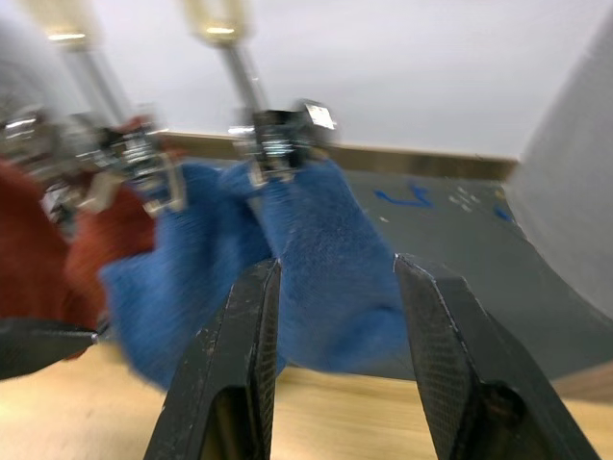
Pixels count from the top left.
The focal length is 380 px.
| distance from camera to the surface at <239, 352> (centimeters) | 6.4 |
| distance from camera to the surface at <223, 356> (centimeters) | 6.4 |
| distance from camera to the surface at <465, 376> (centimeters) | 6.1 |
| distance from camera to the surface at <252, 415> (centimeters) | 6.3 |
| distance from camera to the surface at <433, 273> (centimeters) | 8.1 |
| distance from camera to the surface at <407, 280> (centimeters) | 9.5 |
